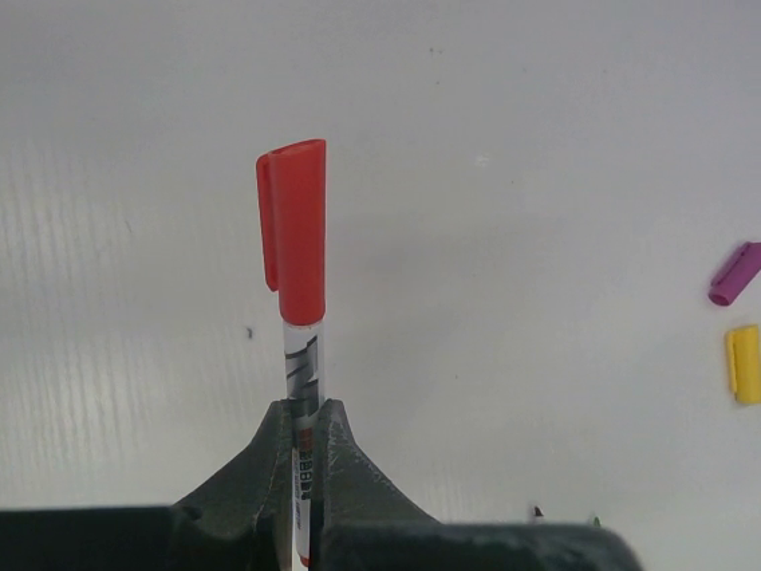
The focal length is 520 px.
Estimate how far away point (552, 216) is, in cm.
26.4
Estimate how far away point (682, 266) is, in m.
0.277
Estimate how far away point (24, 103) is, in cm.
22.1
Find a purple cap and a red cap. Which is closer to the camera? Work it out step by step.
Purple cap: pixel (726, 292), depth ≈ 27.2 cm
Red cap: pixel (292, 172), depth ≈ 10.4 cm
Depths: 10.4 < 27.2
Closer to the camera: red cap
